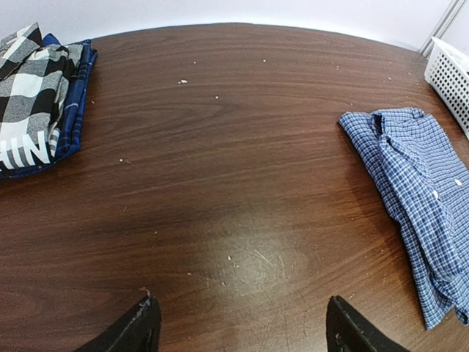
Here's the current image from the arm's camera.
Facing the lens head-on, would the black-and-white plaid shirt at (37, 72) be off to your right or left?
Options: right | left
right
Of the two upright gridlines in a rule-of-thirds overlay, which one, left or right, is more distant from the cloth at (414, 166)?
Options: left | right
left
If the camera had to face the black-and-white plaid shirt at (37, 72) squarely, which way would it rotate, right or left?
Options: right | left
left
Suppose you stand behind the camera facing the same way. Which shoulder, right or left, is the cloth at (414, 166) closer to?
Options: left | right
right
